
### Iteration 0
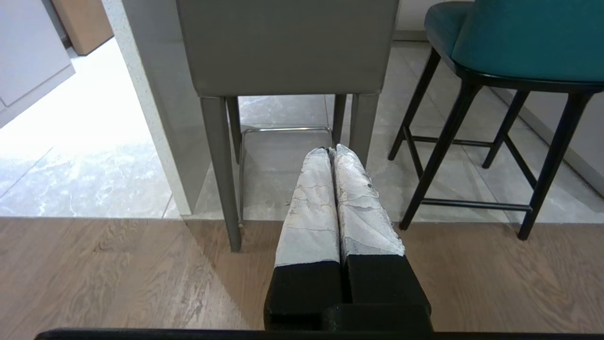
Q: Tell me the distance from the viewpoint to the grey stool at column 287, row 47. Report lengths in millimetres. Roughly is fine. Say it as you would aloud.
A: five hundred forty-two millimetres
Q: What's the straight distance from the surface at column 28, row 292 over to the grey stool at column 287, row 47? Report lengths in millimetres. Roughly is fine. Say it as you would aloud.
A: nine hundred fifty-seven millimetres
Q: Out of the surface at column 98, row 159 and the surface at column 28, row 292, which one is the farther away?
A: the surface at column 98, row 159

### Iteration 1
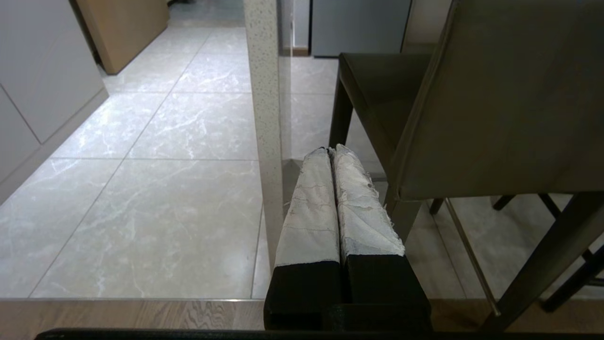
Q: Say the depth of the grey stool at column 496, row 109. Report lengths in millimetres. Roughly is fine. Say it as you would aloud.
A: three hundred six millimetres
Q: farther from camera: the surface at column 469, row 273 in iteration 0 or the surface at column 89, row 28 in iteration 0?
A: the surface at column 89, row 28 in iteration 0
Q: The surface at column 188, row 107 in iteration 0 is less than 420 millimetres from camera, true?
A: no
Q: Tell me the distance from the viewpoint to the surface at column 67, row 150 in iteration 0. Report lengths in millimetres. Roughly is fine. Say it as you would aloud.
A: one thousand two hundred seventy-eight millimetres
